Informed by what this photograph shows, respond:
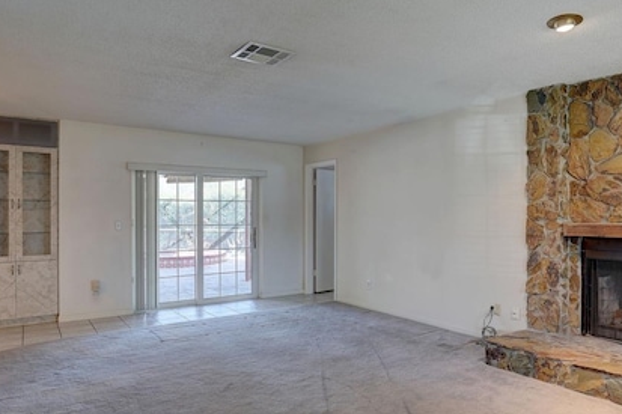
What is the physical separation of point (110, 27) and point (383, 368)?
311cm

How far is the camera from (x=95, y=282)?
6.14 m

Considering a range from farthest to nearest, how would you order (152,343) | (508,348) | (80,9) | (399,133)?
(399,133), (152,343), (508,348), (80,9)

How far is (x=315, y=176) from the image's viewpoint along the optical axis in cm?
761

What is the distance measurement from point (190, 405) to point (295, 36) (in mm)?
2513

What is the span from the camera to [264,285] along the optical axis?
24.0 ft

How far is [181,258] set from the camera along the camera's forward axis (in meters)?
6.76

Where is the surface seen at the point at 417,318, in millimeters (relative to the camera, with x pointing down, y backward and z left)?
(1325, -5437, -1282)

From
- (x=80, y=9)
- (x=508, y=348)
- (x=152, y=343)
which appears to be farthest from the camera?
(x=152, y=343)

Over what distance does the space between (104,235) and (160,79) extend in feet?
9.39

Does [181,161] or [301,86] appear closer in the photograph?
[301,86]

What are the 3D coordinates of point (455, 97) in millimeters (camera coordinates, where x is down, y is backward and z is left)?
(-1060, -4393, -1402)

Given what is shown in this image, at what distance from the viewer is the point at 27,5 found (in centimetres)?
277

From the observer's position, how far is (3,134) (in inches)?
232

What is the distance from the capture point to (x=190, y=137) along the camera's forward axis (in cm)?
672

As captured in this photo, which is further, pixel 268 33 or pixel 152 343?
pixel 152 343

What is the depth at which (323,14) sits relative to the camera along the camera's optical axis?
2684 mm

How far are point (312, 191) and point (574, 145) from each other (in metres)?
4.33

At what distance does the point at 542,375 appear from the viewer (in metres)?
3.34

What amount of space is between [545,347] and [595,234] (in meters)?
1.05

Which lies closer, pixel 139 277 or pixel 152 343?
pixel 152 343

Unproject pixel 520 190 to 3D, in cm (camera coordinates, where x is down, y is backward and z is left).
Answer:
(-16, -430, -202)

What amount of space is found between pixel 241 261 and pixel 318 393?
13.4 feet
